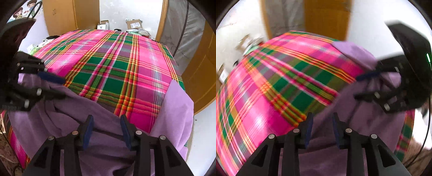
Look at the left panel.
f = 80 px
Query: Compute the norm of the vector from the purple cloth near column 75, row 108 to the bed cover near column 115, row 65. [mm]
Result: 148 mm.
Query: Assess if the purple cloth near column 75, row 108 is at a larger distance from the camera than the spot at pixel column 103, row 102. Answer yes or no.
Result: No.
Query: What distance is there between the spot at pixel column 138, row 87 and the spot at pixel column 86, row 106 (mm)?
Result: 113 mm.
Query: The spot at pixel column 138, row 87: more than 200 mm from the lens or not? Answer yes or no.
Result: No.
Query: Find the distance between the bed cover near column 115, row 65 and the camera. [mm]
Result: 209 mm.
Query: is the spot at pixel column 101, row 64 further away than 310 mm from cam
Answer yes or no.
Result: No.
